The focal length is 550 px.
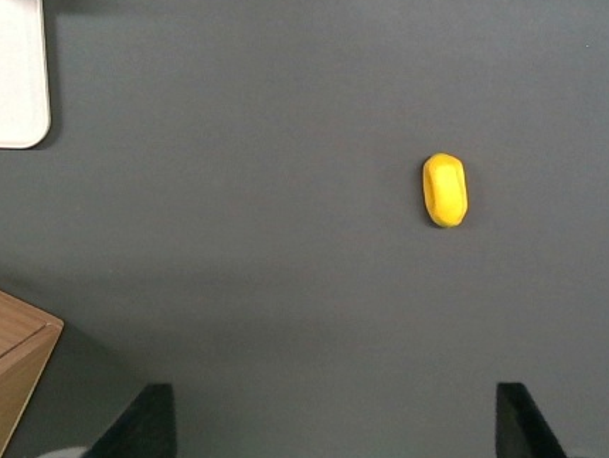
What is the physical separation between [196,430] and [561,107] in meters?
0.589

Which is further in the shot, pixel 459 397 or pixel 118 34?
pixel 459 397

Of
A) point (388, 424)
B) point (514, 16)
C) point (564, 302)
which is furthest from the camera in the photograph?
point (388, 424)

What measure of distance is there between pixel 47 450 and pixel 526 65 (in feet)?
2.435

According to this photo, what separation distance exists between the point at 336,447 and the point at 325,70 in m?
0.465

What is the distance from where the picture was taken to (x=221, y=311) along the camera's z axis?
67.0cm

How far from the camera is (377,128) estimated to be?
23.96 inches

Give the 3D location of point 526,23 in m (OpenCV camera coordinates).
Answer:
(0.245, -0.228, 0.571)

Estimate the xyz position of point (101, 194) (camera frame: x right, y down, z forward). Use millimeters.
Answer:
(-229, -39, 646)

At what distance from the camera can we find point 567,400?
670 mm

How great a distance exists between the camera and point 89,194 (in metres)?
0.647

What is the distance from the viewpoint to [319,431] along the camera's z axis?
0.699 meters

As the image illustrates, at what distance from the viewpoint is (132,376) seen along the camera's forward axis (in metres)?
0.696

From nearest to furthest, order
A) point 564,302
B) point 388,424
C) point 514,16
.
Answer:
point 514,16, point 564,302, point 388,424

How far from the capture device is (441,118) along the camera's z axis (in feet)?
1.972

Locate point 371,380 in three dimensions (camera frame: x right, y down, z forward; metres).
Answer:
(0.084, 0.187, 0.679)

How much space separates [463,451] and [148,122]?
0.559 metres

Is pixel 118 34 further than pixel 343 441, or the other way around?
pixel 343 441

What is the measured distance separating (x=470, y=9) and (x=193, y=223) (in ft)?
1.294

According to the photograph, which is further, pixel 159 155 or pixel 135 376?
pixel 135 376

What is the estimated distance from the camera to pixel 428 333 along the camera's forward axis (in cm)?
66.1

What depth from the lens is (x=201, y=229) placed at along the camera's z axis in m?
0.648

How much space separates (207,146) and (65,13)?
20.4 centimetres
